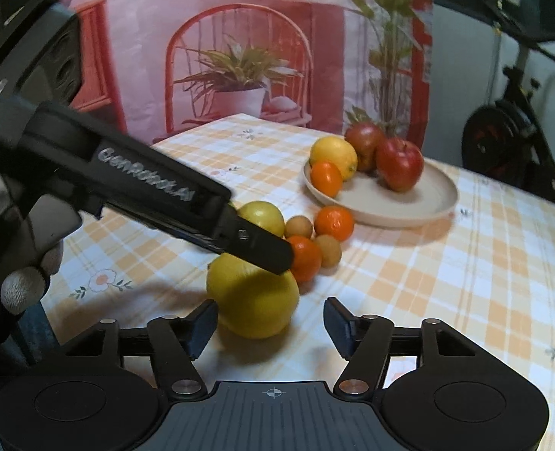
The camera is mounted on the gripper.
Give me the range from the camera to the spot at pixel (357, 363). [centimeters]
Roughly 6.7 centimetres
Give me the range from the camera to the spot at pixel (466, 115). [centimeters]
Roughly 123.5 centimetres
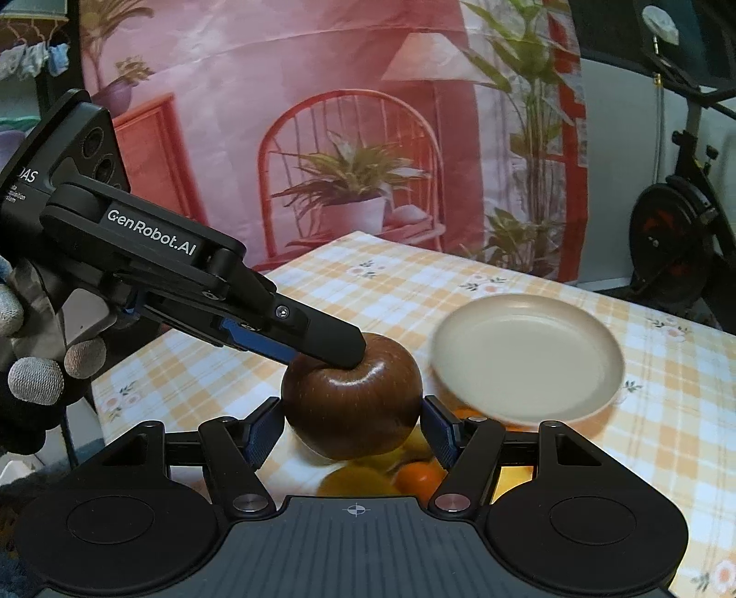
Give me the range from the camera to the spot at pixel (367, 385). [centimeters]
Roughly 12.0 centimetres
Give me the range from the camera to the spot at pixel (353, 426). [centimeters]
Roughly 11.9 centimetres
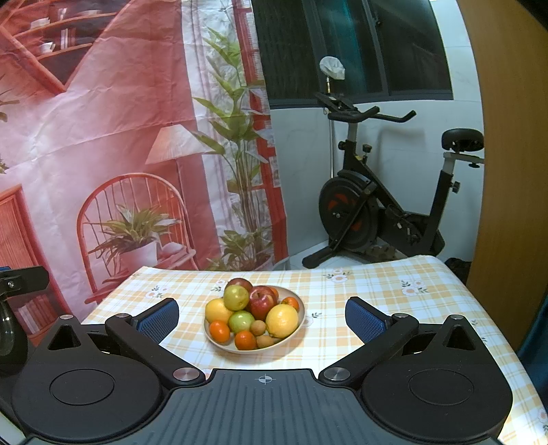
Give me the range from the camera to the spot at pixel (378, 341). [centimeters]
Roughly 7.0 centimetres
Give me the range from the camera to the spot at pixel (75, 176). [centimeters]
Roughly 60.7 centimetres
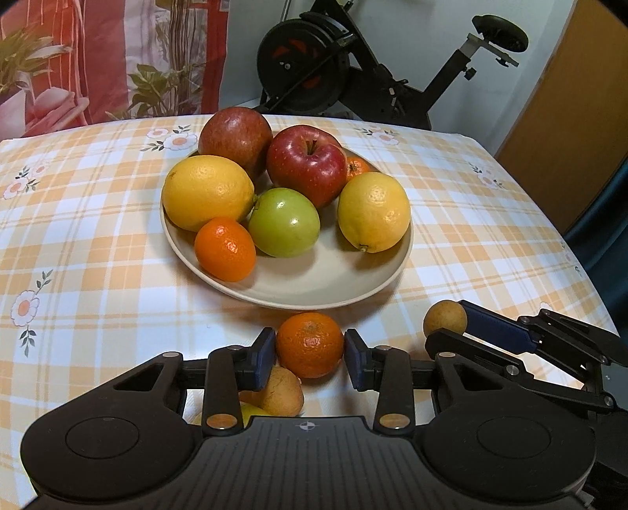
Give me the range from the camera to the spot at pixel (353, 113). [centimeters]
Roughly 123.8 centimetres
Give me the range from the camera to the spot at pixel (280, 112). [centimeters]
Roughly 128.6 centimetres
